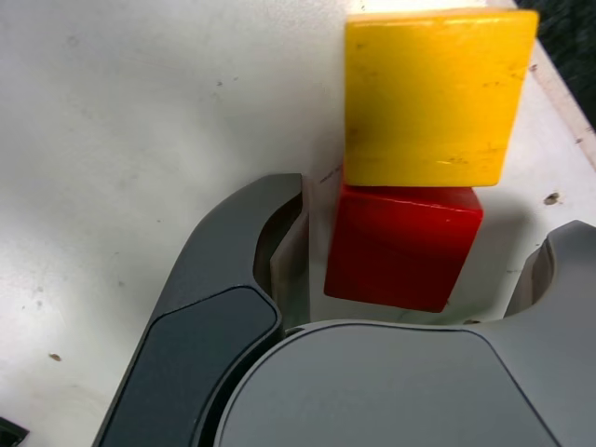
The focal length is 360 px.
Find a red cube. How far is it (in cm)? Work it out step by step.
Position in the image: (401, 247)
Endpoints: (332, 232), (467, 253)
Apparent size = √((467 - 332)² + (253 - 232)²) = 137 px
Physical size ≈ 4.0 cm
Depth = focal length · physical size / apparent size = 360 · 4.0 / 137 = 10.5 cm
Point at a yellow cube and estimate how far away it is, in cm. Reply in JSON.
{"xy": [433, 92], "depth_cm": 8.5}
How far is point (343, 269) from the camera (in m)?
0.115
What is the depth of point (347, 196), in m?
0.102
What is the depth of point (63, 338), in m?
0.209
